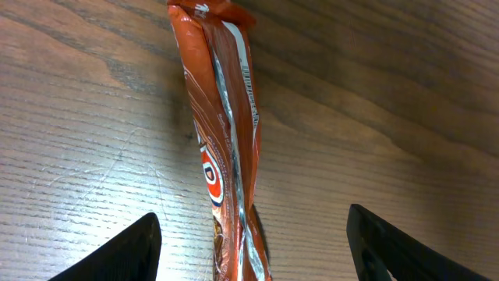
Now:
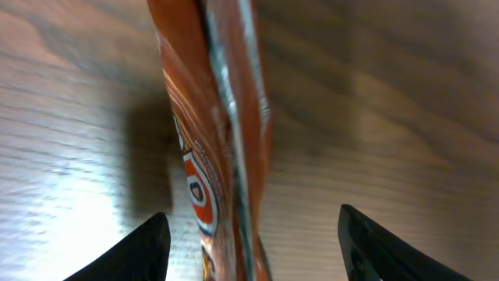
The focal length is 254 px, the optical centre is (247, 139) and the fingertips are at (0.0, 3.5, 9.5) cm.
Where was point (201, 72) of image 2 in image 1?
[211, 93]
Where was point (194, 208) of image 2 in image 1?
[208, 186]
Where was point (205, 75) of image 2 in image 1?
[214, 94]
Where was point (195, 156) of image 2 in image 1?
[208, 148]
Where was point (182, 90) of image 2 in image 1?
[199, 103]
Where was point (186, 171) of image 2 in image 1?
[202, 159]
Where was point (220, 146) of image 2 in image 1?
[224, 140]
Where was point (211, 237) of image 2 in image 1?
[219, 207]
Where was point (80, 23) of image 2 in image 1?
[134, 59]
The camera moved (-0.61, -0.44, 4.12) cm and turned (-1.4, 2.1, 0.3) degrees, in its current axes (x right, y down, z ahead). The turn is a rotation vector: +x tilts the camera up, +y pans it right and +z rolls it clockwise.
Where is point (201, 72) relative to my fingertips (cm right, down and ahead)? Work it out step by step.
Match in image 1: (211, 93)
Lens distortion: small
With the camera's turn undone = (211, 93) rotated by (1.4, -2.1, -0.3) degrees = (201, 86)
Parallax in y = 86 - 72 = 14 px
Pixels from centre = 86 - 139 = -53 px
Depth = (focal length * move down - pixels from centre * move ahead) / parallax = (254 * (-0.44) - (-53) * 4.12) / 14 = (-111.76 - (-218.36)) / 14 = 106.6 / 14 = 7.6 cm
Right of the camera = (x - centre x) * depth / focal length = (201 - 247) * 7.6 / 254 = -1.4 cm
Down from the camera = (y - centre y) * depth / focal length = (72 - 139) * 7.6 / 254 = -2.0 cm
Offset = (right, down, depth) - fingertips = (-1.4, -2.0, 7.6) - (0.0, 3.5, 9.5) = (-1.4, -5.5, -1.9) cm
If I closed now, would that point be between the fingertips? no
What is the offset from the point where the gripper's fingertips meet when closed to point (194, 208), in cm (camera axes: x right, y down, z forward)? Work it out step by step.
Match in image 1: (208, 186)
Lens distortion: small
With the camera's turn undone = (208, 186) rotated by (1.4, -2.1, -0.3) degrees = (199, 180)
Parallax in y = 180 - 208 = -28 px
Pixels from centre = 180 - 139 = 41 px
Depth = (focal length * move down - pixels from centre * move ahead) / parallax = (254 * (-0.44) - 41 * 4.12) / (-28) = (-111.76 - 168.92) / (-28) = -280.68 / (-28) = 10.0 cm
Right of the camera = (x - centre x) * depth / focal length = (194 - 247) * 10.0 / 254 = -2.1 cm
Down from the camera = (y - centre y) * depth / focal length = (208 - 139) * 10.0 / 254 = 2.7 cm
Offset = (right, down, depth) - fingertips = (-2.1, 2.7, 10.0) - (0.0, 3.5, 9.5) = (-2.1, -0.8, 0.5) cm
If I closed now, would that point be between the fingertips? maybe
